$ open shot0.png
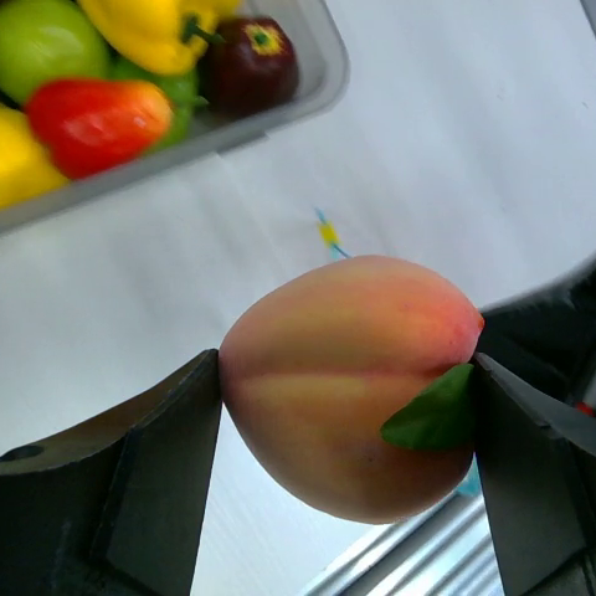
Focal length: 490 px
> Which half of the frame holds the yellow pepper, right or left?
left
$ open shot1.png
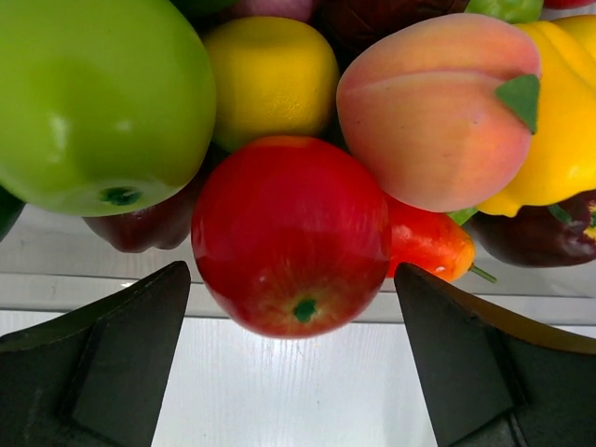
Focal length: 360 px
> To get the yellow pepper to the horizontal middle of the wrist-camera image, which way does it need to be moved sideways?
left
